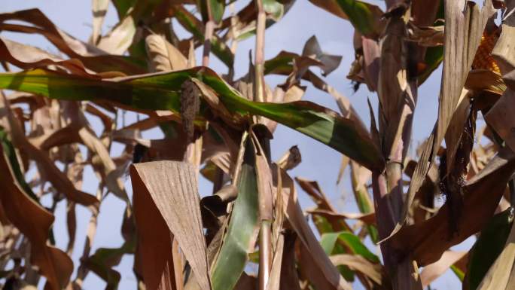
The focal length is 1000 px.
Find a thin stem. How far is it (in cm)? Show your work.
Position in the image: (239, 158)
Edges: (234, 184), (245, 131)
Span in pixels = sqrt((245 - 234)^2 + (184 - 131)^2) = 54 px
Real span: about 10.1 cm
Depth = focal length * real span / span in pixels = 1000 * 10.1 / 54 = 187.0 cm
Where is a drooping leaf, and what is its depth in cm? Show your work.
Position in the image: (199, 35)
Edges: (175, 8), (233, 63)
Span in pixels = sqrt((233 - 175)^2 + (63 - 8)^2) = 80 px
Real span: about 21.6 cm
Depth = focal length * real span / span in pixels = 1000 * 21.6 / 80 = 270.0 cm
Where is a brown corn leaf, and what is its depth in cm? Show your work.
Position in the image: (345, 216)
Edges: (307, 212), (375, 218)
Span in pixels = sqrt((375 - 307)^2 + (218 - 212)^2) = 68 px
Real span: about 15.6 cm
Depth = focal length * real span / span in pixels = 1000 * 15.6 / 68 = 229.4 cm
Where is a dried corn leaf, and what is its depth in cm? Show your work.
Position in the image: (164, 55)
Edges: (145, 39), (184, 68)
Span in pixels = sqrt((184 - 145)^2 + (68 - 39)^2) = 49 px
Real span: about 11.0 cm
Depth = focal length * real span / span in pixels = 1000 * 11.0 / 49 = 224.5 cm
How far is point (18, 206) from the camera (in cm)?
204.9
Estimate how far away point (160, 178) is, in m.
1.54
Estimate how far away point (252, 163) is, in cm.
186.1
